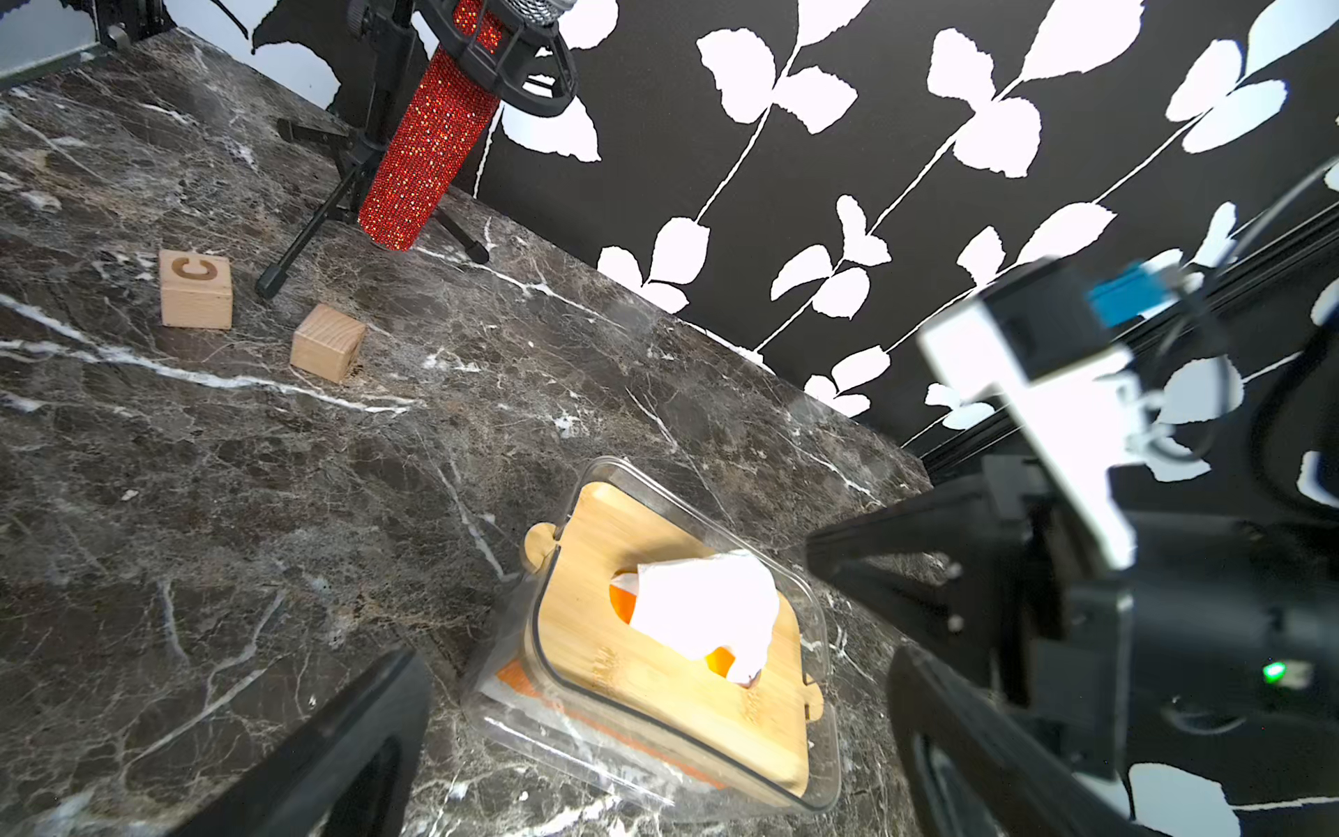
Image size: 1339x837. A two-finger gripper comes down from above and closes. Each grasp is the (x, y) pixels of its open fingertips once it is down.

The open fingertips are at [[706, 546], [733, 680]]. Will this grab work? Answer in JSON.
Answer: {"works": true}

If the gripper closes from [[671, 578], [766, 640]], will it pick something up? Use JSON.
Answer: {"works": false, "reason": "finger_hits_object"}

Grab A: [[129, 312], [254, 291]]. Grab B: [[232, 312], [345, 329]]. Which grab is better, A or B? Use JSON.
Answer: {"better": "A", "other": "finger_hits_object"}

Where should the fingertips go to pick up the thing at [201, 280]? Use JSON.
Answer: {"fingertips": [[133, 297], [252, 308]]}

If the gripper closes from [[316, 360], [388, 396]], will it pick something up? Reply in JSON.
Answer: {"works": false, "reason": "finger_hits_object"}

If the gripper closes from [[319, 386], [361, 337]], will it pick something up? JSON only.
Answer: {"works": true}

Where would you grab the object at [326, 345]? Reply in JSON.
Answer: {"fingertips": [[284, 334], [368, 372]]}

